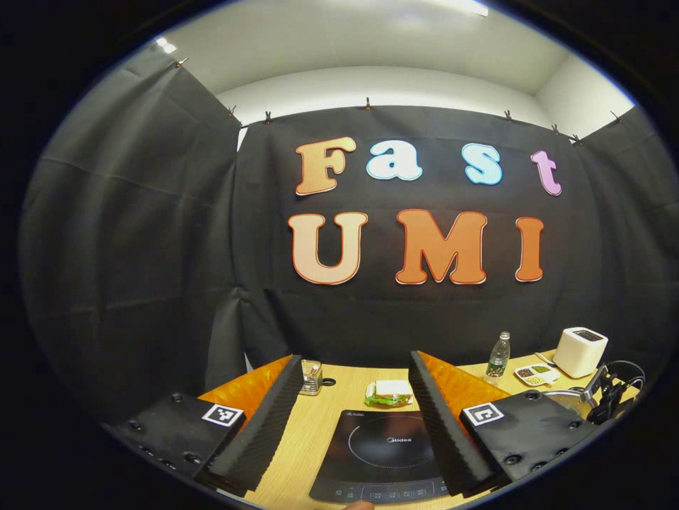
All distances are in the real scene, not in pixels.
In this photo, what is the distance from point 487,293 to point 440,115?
3.499 ft

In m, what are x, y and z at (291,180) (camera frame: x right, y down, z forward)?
(-0.238, -0.409, 1.025)

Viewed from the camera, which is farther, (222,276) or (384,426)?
(222,276)

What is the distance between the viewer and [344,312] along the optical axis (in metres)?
0.853

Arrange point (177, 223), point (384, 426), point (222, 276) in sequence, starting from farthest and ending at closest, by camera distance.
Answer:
1. point (222, 276)
2. point (177, 223)
3. point (384, 426)

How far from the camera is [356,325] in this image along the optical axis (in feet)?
2.737

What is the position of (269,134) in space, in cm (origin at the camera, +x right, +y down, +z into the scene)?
(-41.6, -79.7, 110.3)

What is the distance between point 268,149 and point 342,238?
737 millimetres

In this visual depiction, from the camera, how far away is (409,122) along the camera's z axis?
95.7cm

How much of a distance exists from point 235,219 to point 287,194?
300 mm

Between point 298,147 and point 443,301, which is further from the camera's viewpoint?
point 298,147

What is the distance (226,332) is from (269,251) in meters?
0.447

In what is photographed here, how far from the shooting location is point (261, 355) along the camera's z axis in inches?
35.39

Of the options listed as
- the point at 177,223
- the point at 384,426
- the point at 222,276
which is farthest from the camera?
the point at 222,276

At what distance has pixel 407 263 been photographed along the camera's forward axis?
82.9 cm

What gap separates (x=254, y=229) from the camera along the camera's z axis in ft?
3.362

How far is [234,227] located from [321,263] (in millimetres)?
496

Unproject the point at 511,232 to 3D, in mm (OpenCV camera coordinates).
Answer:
(723, -110, 748)

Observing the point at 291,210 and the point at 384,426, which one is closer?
the point at 384,426

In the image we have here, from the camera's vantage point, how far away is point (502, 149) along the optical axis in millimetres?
824

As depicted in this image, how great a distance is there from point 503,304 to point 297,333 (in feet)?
2.879

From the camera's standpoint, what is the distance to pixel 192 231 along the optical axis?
0.738 metres

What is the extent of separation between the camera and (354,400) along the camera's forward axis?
19.54 inches
